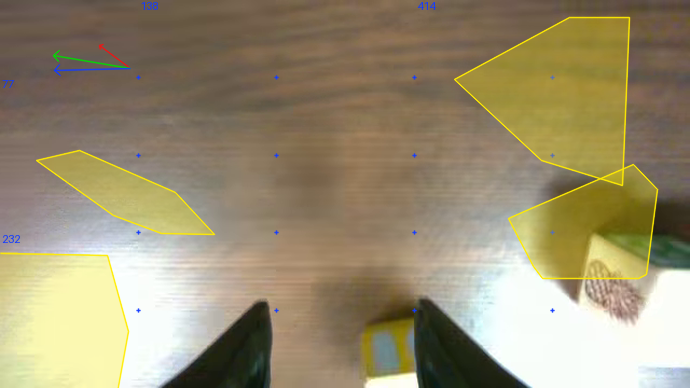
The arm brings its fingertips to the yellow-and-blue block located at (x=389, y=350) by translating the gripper 0.02 meters right, 0.03 meters down and 0.02 meters forward.
